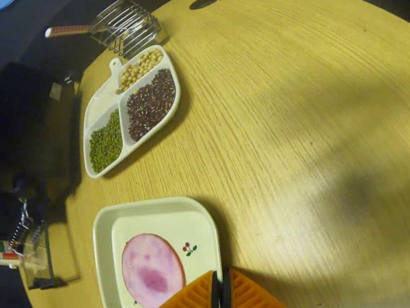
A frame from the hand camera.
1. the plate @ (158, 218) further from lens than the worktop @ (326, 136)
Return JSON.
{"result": true}
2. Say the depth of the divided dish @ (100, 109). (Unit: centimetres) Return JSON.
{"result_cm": 26.0}
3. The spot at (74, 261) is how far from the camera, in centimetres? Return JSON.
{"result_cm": 24.2}
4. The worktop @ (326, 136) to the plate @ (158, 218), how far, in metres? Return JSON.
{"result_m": 0.144}
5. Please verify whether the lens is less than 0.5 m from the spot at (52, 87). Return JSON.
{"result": true}
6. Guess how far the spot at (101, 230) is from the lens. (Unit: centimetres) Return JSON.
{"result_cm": 19.2}
